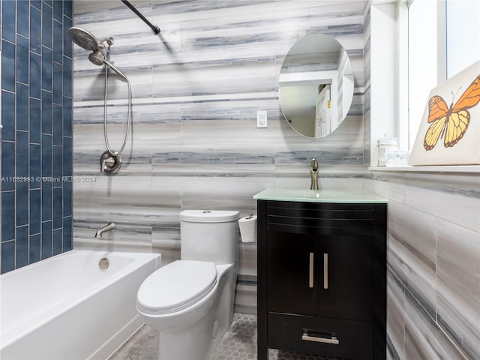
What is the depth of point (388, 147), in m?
1.228
